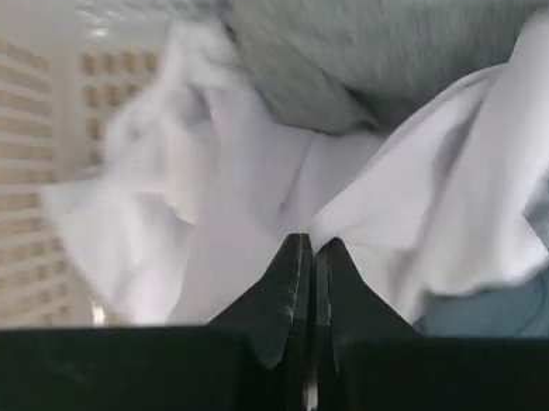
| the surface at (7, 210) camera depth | 22.8cm |
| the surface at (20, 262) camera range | 23.4cm |
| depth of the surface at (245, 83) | 25.6cm |
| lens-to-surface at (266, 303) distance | 9.5cm |
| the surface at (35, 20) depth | 24.7cm |
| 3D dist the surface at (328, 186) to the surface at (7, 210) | 13.0cm |
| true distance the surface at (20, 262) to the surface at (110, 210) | 4.5cm |
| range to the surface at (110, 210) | 26.2cm |
